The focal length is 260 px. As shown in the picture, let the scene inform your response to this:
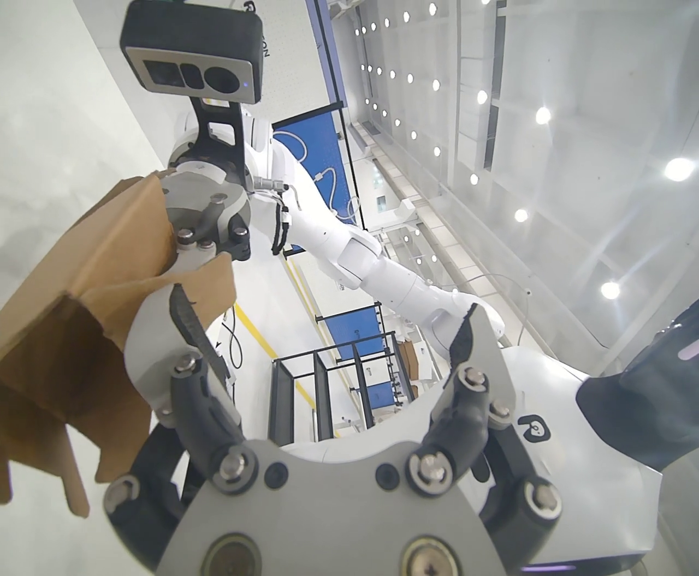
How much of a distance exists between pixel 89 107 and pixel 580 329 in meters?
5.26

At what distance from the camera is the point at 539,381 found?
1.125 feet

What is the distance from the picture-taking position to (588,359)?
364.8cm

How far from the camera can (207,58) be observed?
119mm

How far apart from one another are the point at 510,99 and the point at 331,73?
3.06m

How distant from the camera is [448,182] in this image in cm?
538.1

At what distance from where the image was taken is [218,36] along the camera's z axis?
0.12 m

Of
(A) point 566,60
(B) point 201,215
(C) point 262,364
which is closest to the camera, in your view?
(B) point 201,215

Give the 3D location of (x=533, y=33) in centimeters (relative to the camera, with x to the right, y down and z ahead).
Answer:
(254.5, -331.1, 295.3)

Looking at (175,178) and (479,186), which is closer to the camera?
(175,178)

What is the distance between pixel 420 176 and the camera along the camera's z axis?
6197 mm

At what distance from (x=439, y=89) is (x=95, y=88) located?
613.9 cm

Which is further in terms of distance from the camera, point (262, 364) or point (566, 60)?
point (566, 60)

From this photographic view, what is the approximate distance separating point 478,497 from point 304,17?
3.00m

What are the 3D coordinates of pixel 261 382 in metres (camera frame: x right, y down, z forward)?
(-0.565, 0.694, 2.019)

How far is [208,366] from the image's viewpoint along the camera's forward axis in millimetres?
83

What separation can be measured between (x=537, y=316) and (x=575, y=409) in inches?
201.91

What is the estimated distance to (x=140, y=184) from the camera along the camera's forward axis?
0.390 feet

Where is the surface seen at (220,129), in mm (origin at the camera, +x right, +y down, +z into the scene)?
(-92, -134, 208)

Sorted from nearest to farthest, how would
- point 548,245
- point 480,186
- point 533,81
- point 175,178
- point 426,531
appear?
point 426,531 → point 175,178 → point 533,81 → point 548,245 → point 480,186

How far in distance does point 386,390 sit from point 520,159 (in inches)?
160.35

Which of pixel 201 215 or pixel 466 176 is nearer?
pixel 201 215

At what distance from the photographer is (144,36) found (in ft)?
0.36
